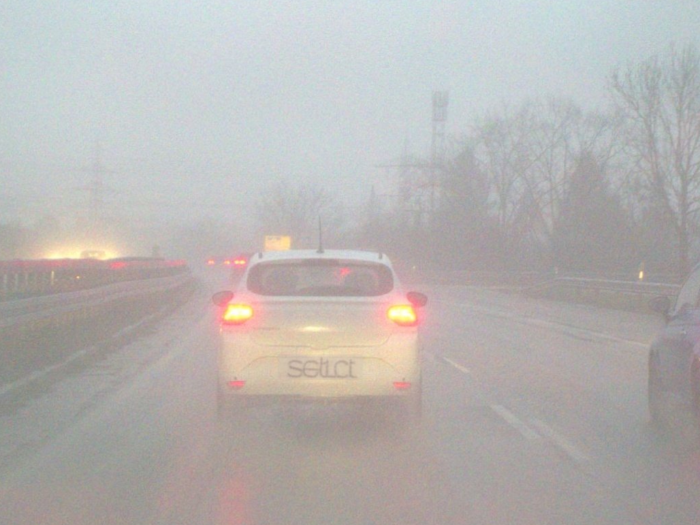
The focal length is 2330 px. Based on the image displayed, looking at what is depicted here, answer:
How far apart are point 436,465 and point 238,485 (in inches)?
60.5

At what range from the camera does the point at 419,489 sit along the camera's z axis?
18118 millimetres

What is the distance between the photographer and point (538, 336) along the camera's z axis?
1824 cm

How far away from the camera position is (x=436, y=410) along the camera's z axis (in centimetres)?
1815

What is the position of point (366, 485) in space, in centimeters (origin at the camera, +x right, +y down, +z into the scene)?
(13, 173, 1814)

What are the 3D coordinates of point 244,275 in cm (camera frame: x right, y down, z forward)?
(-82, 10, 1808)

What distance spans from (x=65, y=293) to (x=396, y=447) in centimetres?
1957

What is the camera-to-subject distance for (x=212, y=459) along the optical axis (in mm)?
18099

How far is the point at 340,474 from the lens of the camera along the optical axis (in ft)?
59.2

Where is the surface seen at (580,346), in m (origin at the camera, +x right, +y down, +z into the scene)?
(1.74, 0.63, 17.53)

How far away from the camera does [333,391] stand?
18.1 m

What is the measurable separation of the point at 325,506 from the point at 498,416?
4.96ft

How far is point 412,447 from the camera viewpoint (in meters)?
18.1

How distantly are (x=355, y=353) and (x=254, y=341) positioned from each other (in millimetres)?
794

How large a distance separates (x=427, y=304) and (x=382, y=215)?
0.77 metres

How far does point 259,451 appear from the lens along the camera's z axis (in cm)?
1809

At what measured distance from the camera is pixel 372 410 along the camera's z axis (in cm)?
1811

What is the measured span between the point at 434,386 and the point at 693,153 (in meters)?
2.72
